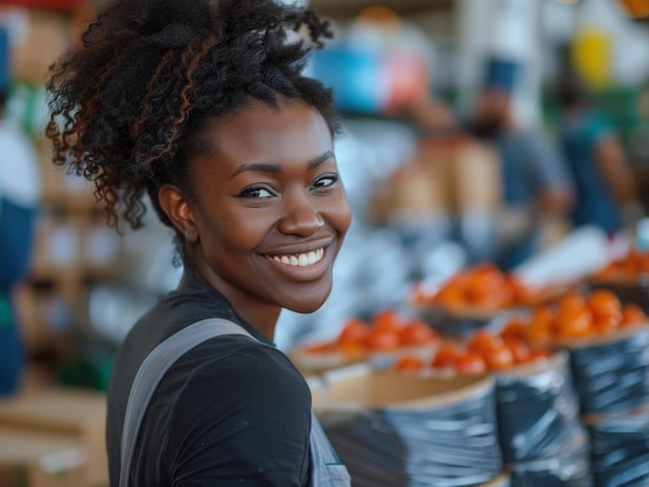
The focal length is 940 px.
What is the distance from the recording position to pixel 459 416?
1.85 metres

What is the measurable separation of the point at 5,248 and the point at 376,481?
2314 mm

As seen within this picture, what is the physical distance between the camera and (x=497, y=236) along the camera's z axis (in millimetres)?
6247

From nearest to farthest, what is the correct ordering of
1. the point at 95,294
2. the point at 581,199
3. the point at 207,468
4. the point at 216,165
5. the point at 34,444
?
the point at 207,468
the point at 216,165
the point at 34,444
the point at 95,294
the point at 581,199

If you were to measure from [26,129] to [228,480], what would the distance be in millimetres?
4674

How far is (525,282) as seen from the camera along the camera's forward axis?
141 inches

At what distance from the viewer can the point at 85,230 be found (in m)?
6.01

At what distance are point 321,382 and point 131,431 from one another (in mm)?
821

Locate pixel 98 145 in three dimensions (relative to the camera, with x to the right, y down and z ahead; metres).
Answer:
(-0.35, -0.15, 1.44)

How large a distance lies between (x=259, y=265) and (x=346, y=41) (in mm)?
6438

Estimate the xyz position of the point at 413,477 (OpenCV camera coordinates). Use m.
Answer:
(0.17, 0.44, 1.77)

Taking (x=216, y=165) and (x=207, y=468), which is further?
(x=216, y=165)

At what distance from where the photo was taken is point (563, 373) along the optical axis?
7.27 ft

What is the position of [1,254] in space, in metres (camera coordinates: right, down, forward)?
(-1.24, 0.04, 3.60)

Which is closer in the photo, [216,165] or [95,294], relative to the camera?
[216,165]

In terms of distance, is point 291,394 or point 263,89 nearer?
point 291,394

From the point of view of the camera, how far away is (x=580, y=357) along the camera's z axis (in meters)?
2.43

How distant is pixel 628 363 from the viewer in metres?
2.49

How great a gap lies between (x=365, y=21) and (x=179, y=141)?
8.77 metres

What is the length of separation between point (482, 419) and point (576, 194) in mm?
4905

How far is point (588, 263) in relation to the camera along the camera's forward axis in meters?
3.73

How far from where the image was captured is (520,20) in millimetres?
7803

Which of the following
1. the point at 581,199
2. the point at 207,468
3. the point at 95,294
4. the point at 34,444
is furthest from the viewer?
the point at 581,199
